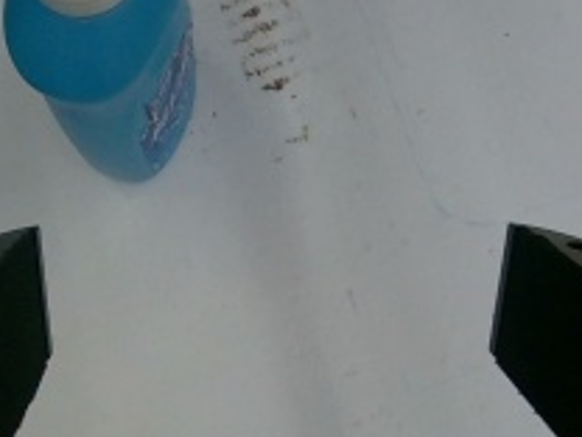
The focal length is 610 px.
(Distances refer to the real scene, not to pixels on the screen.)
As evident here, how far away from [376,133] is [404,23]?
0.068 metres

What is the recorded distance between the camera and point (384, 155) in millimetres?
361

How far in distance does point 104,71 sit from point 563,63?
302mm

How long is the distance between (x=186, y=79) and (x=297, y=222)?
0.350ft

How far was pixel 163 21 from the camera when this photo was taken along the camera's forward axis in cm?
18.6

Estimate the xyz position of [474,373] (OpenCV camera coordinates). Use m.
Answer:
(0.101, 0.087, 0.357)

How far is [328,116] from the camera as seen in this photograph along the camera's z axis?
35.8cm

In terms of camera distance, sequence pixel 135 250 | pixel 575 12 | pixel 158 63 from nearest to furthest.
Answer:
pixel 158 63
pixel 135 250
pixel 575 12

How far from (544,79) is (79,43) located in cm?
29.8

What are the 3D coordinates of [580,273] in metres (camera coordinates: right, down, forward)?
(0.038, 0.007, 0.087)

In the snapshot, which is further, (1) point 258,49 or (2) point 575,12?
(2) point 575,12

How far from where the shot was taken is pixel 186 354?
13.03 inches

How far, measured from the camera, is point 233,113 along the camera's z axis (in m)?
0.349

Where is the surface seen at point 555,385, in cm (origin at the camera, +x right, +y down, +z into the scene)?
(3.8, 2.4, 9.4)

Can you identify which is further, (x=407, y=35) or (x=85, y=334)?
(x=407, y=35)

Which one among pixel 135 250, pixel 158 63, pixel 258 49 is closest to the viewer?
pixel 158 63

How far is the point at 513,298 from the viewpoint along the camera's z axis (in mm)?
105

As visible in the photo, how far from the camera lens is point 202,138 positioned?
345 millimetres

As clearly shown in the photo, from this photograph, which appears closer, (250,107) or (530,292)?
(530,292)

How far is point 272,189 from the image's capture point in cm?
34.8

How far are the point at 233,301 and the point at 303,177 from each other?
0.264 ft

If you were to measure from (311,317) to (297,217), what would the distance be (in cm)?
5.7

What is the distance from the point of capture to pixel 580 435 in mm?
88
